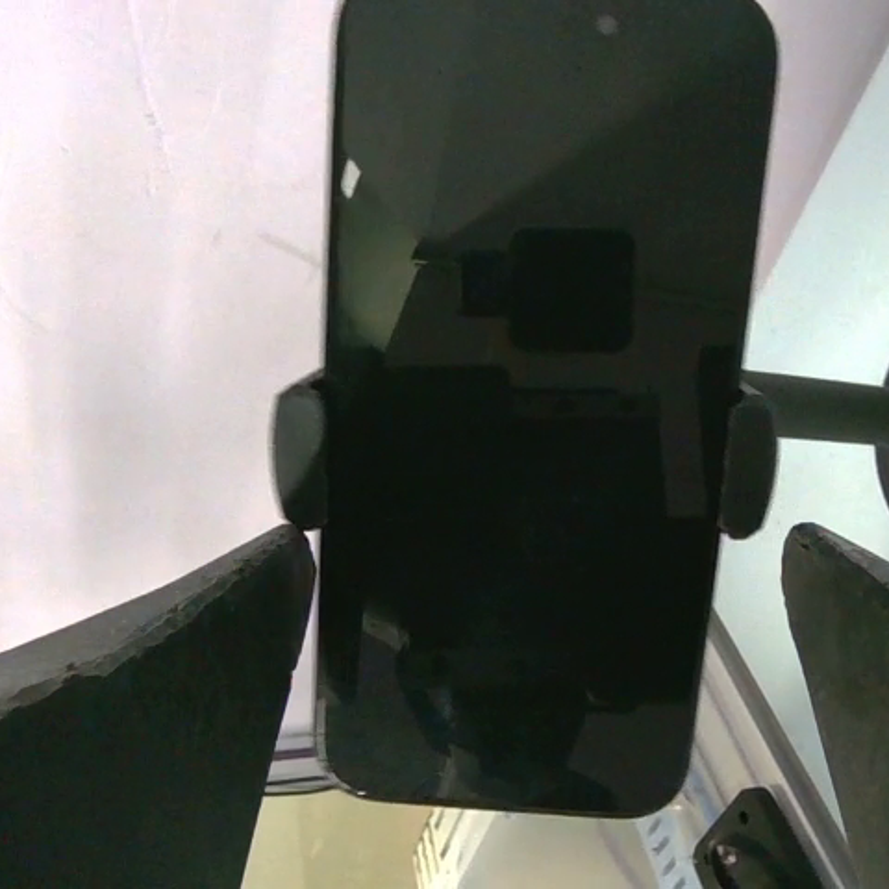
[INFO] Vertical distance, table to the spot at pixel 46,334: 31.5 cm
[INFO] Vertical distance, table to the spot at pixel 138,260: 27.8 cm
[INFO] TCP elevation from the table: 19.3 cm
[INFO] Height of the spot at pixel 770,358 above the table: 0.0 cm
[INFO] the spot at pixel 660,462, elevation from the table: 18.0 cm
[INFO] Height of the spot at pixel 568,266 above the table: 20.0 cm
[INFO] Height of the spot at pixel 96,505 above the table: 29.6 cm
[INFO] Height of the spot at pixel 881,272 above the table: 0.0 cm
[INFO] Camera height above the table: 25.5 cm
